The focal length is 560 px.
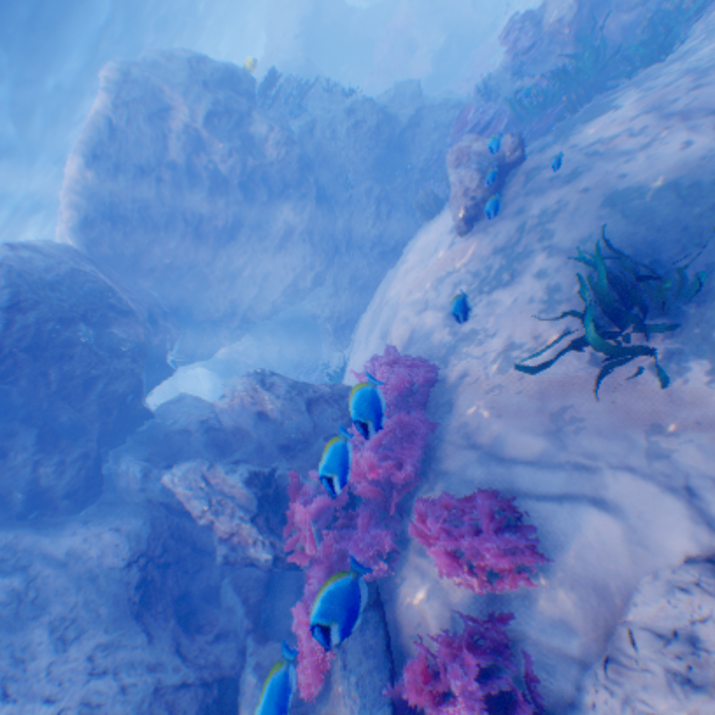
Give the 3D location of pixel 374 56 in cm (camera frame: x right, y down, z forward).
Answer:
(89, -1618, 3045)

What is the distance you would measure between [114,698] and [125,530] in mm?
2507

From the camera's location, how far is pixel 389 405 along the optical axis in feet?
27.2

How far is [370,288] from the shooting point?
53.5 ft

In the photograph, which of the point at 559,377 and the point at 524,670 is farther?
the point at 559,377

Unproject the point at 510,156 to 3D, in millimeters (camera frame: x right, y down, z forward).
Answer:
(2565, -3360, 9461)

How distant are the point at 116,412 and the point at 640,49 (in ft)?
40.3

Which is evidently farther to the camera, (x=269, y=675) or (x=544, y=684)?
(x=544, y=684)

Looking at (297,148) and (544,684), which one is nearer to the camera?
(544,684)

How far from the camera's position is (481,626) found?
17.7ft

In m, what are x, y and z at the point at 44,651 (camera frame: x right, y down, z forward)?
(-4.17, 3.91, 7.39)

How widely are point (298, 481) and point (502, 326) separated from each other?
365 cm

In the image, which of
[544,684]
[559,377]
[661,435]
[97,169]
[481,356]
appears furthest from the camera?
[97,169]

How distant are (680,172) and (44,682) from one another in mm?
10217

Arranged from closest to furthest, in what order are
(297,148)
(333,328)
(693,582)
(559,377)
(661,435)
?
(693,582) → (661,435) → (559,377) → (297,148) → (333,328)

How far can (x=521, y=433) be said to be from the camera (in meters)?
6.32

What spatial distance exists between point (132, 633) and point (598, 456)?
21.7 ft

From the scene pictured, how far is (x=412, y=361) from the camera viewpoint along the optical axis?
878 cm

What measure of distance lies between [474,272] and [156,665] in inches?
286

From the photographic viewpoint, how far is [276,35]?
101ft

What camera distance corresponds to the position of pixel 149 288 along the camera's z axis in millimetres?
14784

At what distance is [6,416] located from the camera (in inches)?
384

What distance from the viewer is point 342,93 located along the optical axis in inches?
655
